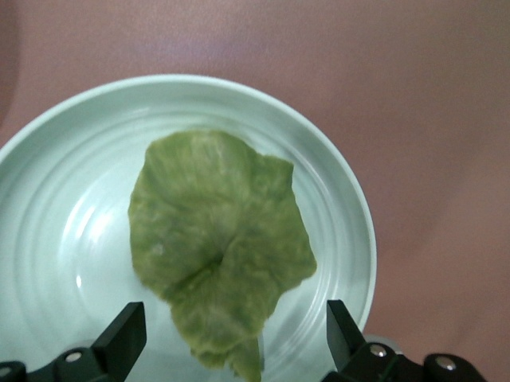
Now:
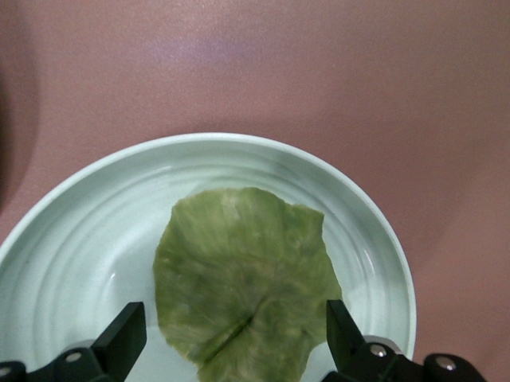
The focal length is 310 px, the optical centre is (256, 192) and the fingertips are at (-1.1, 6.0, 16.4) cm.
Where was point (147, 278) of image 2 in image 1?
[123, 221]
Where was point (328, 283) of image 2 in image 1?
[295, 228]
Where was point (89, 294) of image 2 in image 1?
[69, 233]
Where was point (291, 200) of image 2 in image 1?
[262, 150]
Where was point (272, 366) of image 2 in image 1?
[240, 303]
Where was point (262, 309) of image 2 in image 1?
[230, 248]
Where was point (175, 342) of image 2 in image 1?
[150, 283]
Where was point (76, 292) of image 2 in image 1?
[56, 231]
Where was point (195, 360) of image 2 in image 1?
[168, 299]
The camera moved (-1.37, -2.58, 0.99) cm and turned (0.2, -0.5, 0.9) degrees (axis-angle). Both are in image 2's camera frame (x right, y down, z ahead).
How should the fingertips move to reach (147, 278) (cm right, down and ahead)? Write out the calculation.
Match in image 1: (123, 221)
Lens distortion: small
Corrected for the turn = (123, 221) rotated by (-0.2, 0.5, -0.9) degrees = (127, 224)
Parallax in y = 224 - 278 = -54 px
Pixels from centre = 224 - 192 = 32 px
Depth = (focal length × move down - pixels from centre × move ahead) / parallax = (310 × (-2.58) - 32 × 0.99) / (-54) = (-799.8 - 31.68) / (-54) = -831.48 / (-54) = 15.4 cm
Right of the camera = (x - centre x) × depth / focal length = (147 - 256) × 15.4 / 310 = -5.4 cm
Down from the camera = (y - centre y) × depth / focal length = (278 - 192) × 15.4 / 310 = 4.3 cm
Offset = (right, down, depth) - fingertips = (-5.4, 4.3, 15.4) - (-1.1, 6.0, 16.4) = (-4.3, -1.7, -1.0) cm
Is that point where the fingertips would close? no
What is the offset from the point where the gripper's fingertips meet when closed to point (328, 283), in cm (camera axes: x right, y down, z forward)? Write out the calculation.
Match in image 1: (295, 228)
Lens distortion: small
Corrected for the turn = (295, 228) rotated by (-0.2, 0.5, -0.9) degrees = (298, 228)
Parallax in y = 228 - 283 = -55 px
Pixels from centre = 228 - 192 = 36 px
Depth = (focal length × move down - pixels from centre × move ahead) / parallax = (310 × (-2.58) - 36 × 0.99) / (-55) = (-799.8 - 35.64) / (-55) = -835.44 / (-55) = 15.2 cm
Right of the camera = (x - centre x) × depth / focal length = (328 - 256) × 15.2 / 310 = 3.5 cm
Down from the camera = (y - centre y) × depth / focal length = (283 - 192) × 15.2 / 310 = 4.5 cm
Offset = (right, down, depth) - fingertips = (3.5, 4.5, 15.2) - (-1.1, 6.0, 16.4) = (4.6, -1.5, -1.2) cm
Is that point where the fingertips would close? maybe
